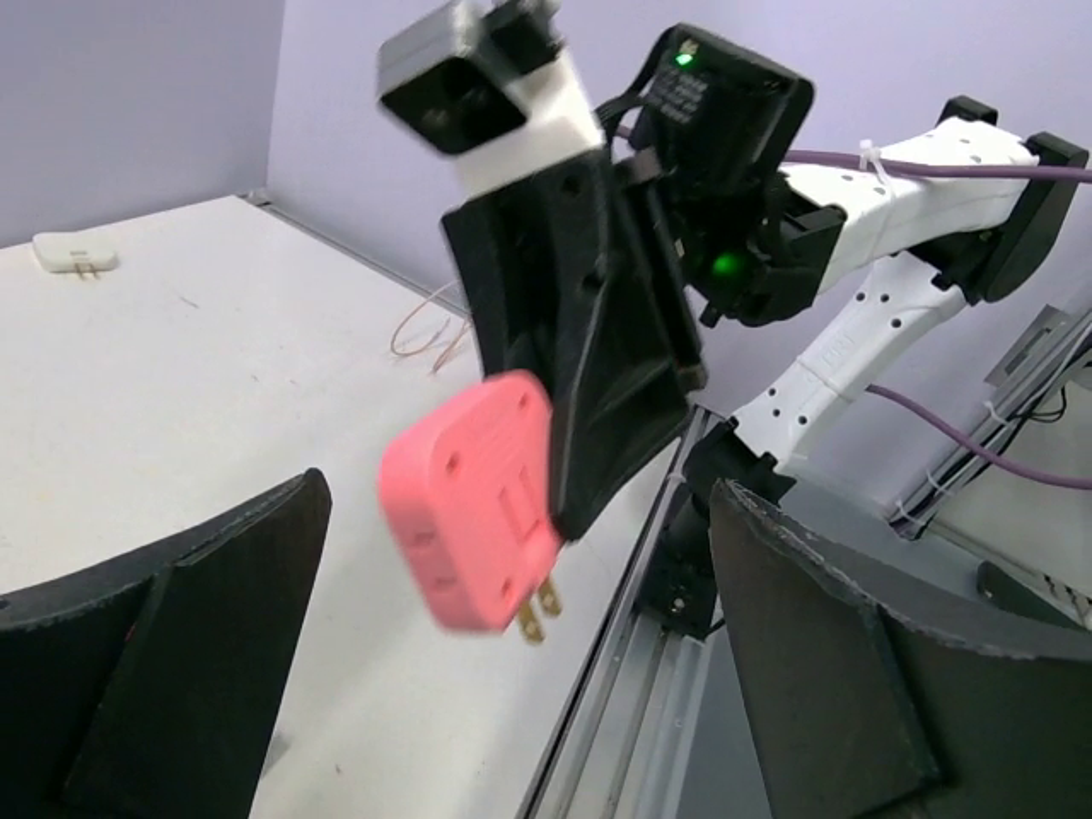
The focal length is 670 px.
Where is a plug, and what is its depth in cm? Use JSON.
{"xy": [464, 478], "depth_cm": 16.3}
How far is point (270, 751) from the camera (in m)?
0.400
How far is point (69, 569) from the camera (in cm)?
44.2
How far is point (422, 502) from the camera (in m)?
0.152
